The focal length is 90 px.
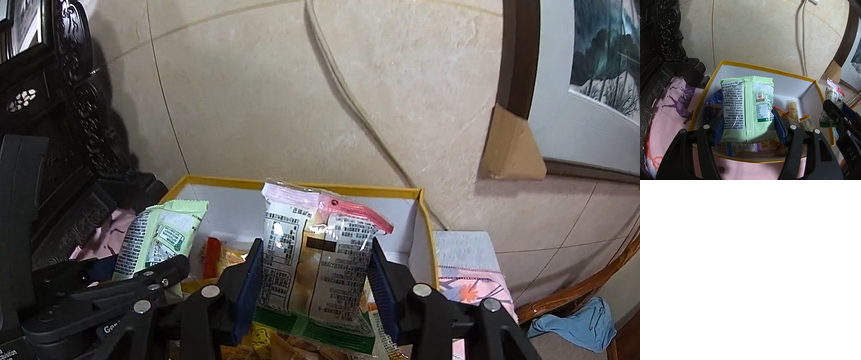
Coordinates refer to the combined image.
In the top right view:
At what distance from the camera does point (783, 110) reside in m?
0.29

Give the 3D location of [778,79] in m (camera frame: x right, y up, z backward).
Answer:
(0.089, 0.032, -0.265)

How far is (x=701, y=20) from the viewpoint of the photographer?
17.7cm

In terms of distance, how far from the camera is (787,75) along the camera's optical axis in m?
0.25

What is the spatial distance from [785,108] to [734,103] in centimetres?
24.7

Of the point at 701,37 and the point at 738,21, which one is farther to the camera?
the point at 701,37

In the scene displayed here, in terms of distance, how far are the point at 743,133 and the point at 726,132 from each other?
2.0 centimetres

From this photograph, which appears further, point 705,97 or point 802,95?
point 802,95

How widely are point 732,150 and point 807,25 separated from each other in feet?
1.20

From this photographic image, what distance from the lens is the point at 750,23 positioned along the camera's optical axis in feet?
0.64

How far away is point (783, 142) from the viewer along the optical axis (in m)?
0.07

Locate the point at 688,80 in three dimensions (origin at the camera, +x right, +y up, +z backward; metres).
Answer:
(-0.239, 0.033, -0.274)

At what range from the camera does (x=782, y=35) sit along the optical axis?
21.4 centimetres

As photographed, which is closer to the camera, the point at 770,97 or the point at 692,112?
the point at 770,97

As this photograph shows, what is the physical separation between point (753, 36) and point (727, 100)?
21.4 cm

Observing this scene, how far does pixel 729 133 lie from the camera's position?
92 millimetres

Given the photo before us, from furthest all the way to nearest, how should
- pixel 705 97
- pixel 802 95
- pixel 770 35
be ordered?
pixel 802 95, pixel 770 35, pixel 705 97

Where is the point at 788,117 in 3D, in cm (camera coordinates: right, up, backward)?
(10.9, -7.9, -22.4)

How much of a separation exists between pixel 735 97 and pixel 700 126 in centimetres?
10.4

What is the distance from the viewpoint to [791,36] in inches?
8.26

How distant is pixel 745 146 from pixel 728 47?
282 mm

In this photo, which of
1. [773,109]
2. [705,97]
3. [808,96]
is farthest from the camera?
[808,96]

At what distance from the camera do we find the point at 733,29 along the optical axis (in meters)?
0.21
